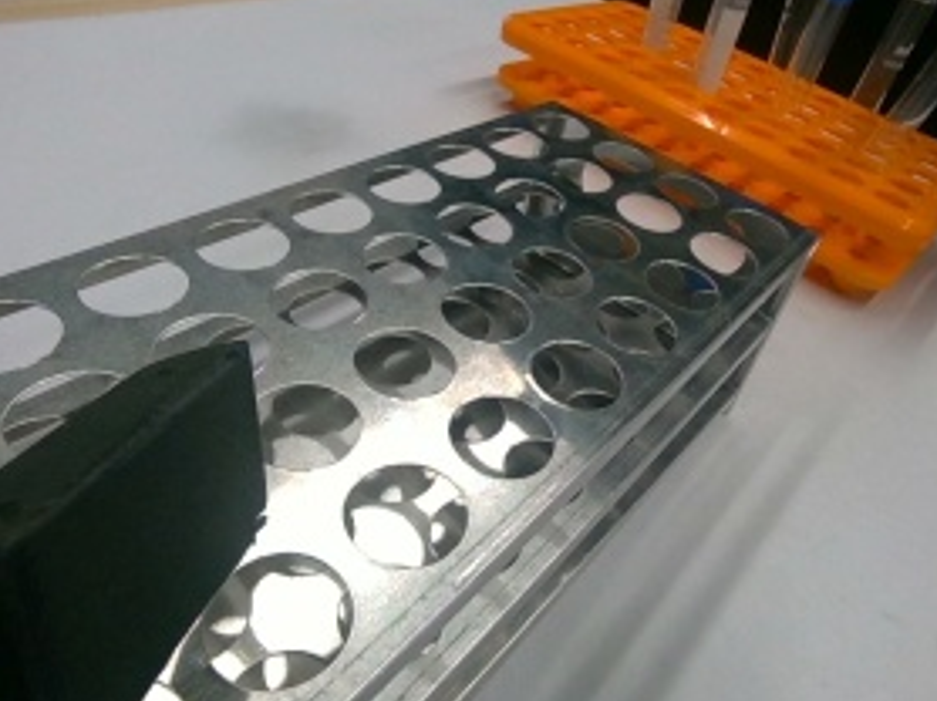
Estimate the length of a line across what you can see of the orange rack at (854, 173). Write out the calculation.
Actual span ~ 23.5 cm
Opposite edges: (505, 38), (933, 236)
Span in pixels = sqrt((933 - 505)**2 + (236 - 38)**2) = 472 px
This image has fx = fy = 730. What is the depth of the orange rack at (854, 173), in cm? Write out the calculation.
Depth = focal length * actual span / span in pixels = 730 * 23.5 / 472 = 36.3 cm
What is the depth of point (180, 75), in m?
0.364
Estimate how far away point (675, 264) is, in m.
0.184
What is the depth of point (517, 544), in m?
0.116
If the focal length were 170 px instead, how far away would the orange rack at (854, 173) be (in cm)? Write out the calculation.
Depth = focal length * actual span / span in pixels = 170 * 23.5 / 472 = 8.5 cm
